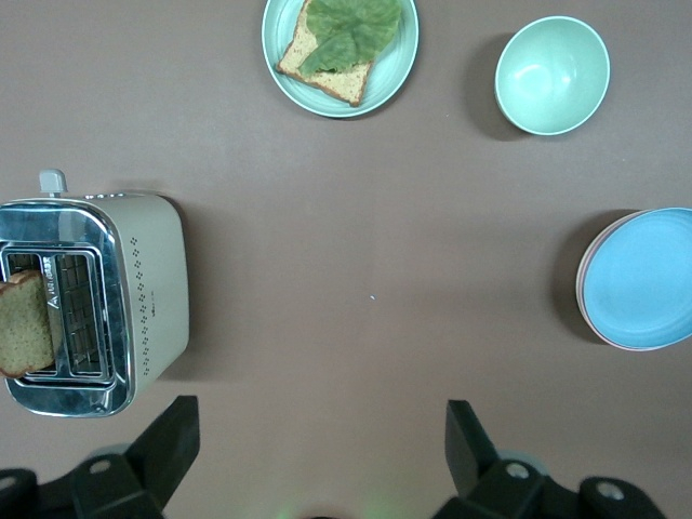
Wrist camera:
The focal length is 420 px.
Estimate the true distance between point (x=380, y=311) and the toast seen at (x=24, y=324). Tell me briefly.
Roughly 43.0 cm.
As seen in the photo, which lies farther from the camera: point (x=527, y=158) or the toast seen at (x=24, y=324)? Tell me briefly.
Point (x=527, y=158) is deeper.
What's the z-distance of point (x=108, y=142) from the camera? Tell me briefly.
58.4 cm or so.
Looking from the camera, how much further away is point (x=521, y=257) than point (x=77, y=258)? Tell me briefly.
13.3 cm behind.
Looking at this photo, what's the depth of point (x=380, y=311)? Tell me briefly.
About 61.9 cm.
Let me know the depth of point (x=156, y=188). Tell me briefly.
59.5 cm or so.
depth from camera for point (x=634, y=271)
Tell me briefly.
It's about 57.6 cm away.
